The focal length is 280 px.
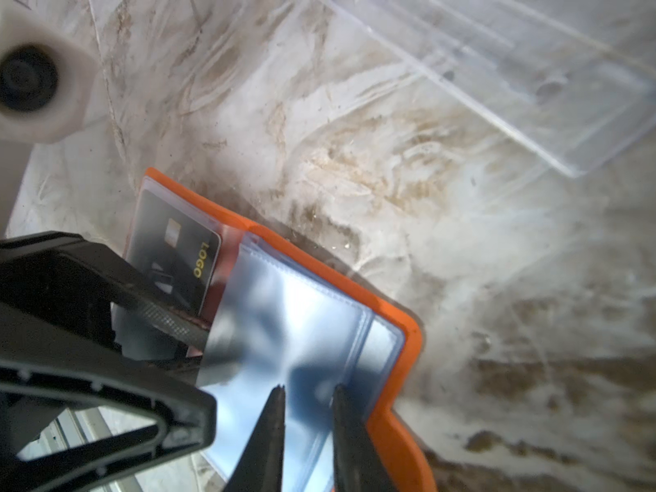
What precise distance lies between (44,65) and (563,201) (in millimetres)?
143

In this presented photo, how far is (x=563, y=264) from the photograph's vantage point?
7.4cm

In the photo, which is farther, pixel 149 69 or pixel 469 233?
pixel 149 69

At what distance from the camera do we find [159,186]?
0.408ft

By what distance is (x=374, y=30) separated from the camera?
96 millimetres

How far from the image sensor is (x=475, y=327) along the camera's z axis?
8.3cm

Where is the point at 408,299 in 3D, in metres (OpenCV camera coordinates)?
(0.026, 0.016, 0.091)

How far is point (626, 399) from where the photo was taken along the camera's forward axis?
69mm

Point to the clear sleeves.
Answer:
[304,320]

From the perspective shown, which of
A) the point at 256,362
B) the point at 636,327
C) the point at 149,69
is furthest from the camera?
the point at 149,69

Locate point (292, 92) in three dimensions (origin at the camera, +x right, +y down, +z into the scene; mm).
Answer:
(-15, -59, 113)

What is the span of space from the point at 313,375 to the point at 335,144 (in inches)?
3.13

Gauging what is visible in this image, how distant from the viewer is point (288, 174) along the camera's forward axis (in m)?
0.113

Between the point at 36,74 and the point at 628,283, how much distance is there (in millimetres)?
159

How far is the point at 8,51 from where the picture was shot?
6.3 centimetres

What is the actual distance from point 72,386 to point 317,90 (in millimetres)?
118

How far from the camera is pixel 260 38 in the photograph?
0.121 m

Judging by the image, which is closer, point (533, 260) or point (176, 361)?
point (533, 260)
